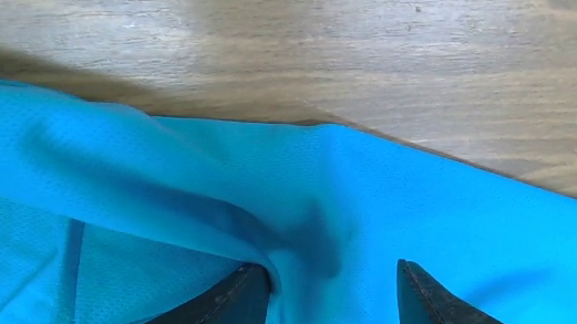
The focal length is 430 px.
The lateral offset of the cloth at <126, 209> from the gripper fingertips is 0.06 m to the left.
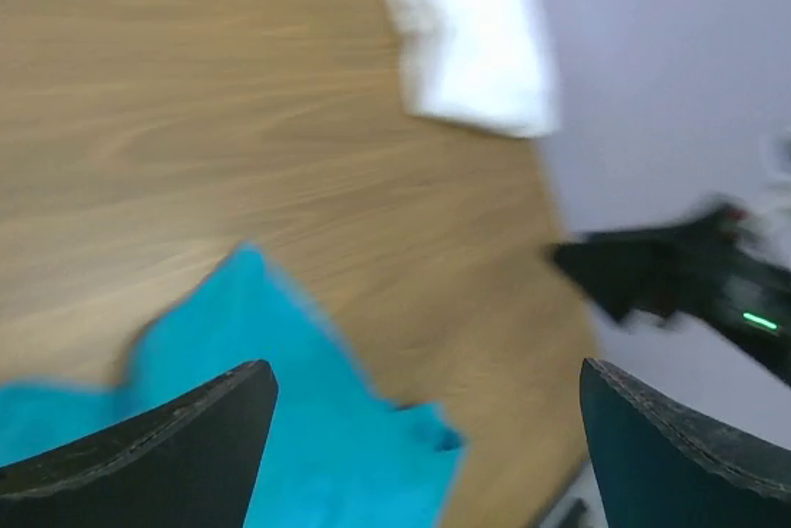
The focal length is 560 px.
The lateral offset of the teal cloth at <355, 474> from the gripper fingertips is 0.07 m to the left.
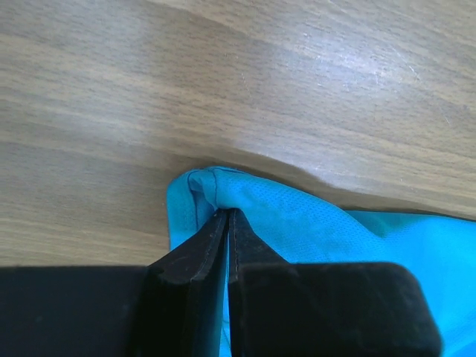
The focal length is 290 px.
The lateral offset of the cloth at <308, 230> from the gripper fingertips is 0.04 m to the right.
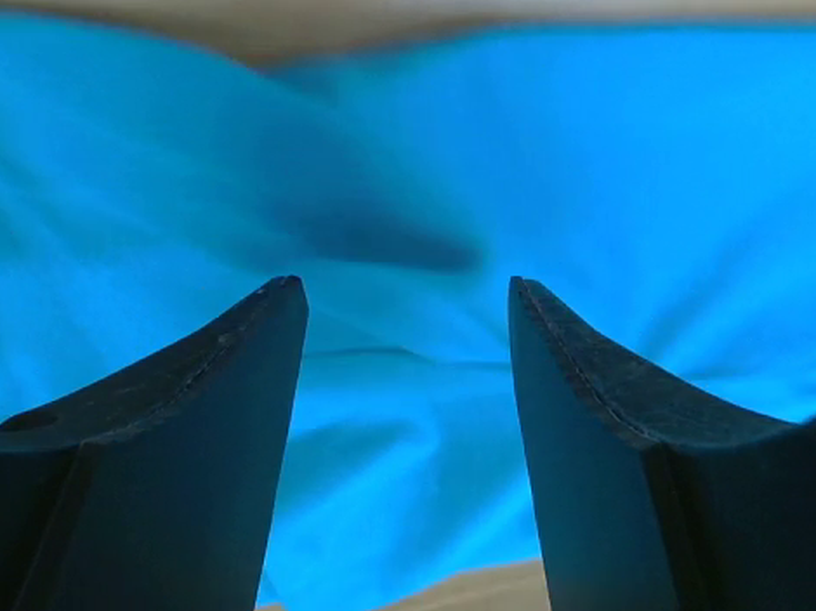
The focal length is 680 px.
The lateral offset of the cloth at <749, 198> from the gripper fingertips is 0.10 m to the right.
